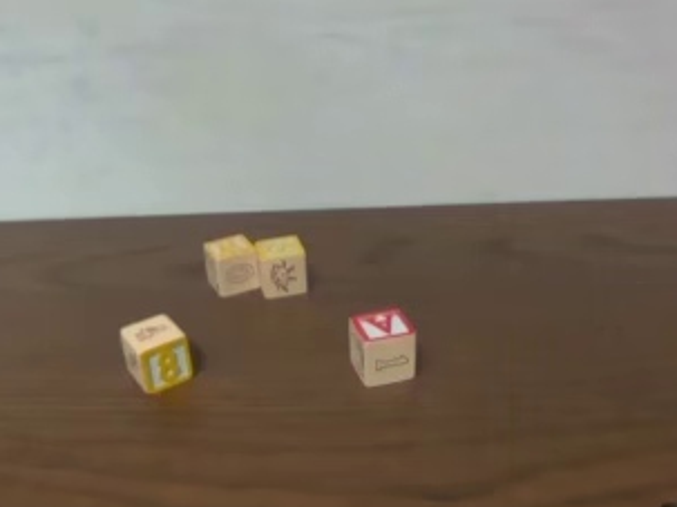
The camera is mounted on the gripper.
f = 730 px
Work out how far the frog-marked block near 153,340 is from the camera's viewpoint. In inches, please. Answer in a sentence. The distance from the camera to the frog-marked block near 153,340 is 15.6 in.
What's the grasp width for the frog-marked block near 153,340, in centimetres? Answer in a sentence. The real width of the frog-marked block near 153,340 is roughly 3.4 cm.
